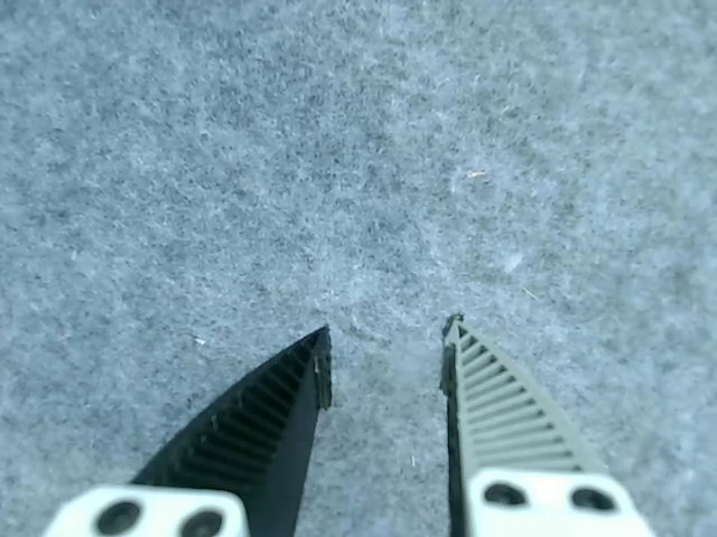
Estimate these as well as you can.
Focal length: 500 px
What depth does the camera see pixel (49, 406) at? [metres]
I'd estimate 0.155 m.
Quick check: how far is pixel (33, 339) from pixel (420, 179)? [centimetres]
About 12.3 cm.
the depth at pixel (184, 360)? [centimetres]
15.0 cm from the camera.
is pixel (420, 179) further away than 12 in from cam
no
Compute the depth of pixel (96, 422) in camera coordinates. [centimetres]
Maybe 15.6 cm.
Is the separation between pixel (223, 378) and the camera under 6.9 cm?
no
